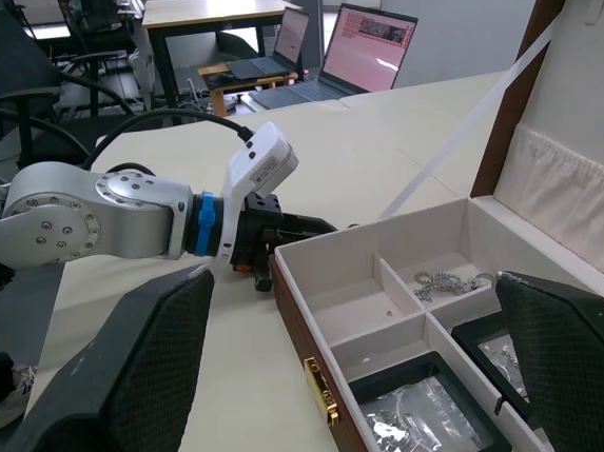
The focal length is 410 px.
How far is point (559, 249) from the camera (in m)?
0.27
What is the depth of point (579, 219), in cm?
26.1
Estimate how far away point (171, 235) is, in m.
0.30
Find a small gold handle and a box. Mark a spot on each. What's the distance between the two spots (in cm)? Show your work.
Small gold handle: pixel (328, 407), depth ≈ 19.8 cm
Box: pixel (562, 208), depth ≈ 27.1 cm
Difference across the image ≈ 18.8 cm
Depth difference = 27.1 − 19.8 = 7.3 cm
Total distance = √(difference across the image² + depth difference²) = √(18.8² + 7.3²) = 20.2 cm
